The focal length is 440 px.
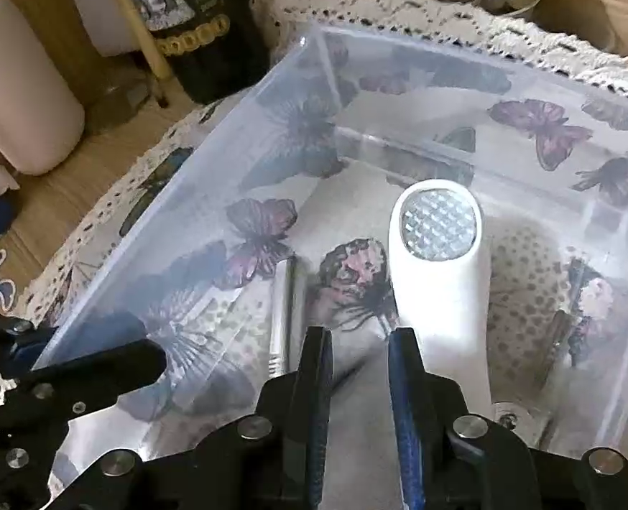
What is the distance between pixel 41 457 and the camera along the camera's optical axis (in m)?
0.098

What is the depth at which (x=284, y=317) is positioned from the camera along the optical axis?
0.631 feet

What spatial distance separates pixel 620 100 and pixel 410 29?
154mm

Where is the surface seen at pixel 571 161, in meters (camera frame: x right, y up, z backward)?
(0.106, 0.038, -0.158)

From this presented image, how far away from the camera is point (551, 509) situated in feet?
0.199

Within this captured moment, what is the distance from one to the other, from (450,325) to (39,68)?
348mm

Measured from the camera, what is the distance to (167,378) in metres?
0.194

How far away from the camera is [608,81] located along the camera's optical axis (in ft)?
0.655

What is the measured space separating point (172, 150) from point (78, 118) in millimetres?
132

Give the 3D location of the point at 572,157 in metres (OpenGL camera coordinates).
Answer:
(0.105, 0.039, -0.156)

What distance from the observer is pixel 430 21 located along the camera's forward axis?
0.232 m

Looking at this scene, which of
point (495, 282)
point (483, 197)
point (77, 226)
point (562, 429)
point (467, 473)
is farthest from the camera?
point (77, 226)

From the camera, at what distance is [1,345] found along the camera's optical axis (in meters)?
0.131

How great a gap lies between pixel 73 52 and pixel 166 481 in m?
0.407

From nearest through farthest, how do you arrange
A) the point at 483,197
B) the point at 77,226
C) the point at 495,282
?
the point at 495,282 < the point at 483,197 < the point at 77,226

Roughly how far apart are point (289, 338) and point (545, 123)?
0.455ft

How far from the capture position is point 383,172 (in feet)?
0.739

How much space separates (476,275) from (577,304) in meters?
0.059

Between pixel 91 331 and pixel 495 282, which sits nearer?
pixel 91 331

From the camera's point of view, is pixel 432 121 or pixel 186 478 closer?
pixel 186 478

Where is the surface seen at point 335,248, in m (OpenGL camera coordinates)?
(0.010, 0.003, -0.208)

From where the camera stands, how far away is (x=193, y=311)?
0.209 m
